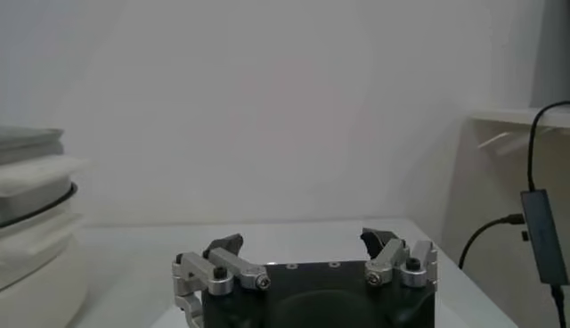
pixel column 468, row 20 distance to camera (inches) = 19.6
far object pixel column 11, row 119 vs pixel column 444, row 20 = pixel column 11, row 119
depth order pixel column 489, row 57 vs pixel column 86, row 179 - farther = pixel column 86, row 179
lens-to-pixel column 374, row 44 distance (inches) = 20.1
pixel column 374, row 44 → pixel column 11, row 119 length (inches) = 28.1
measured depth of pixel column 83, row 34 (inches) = 20.8
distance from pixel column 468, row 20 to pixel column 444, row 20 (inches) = 1.6
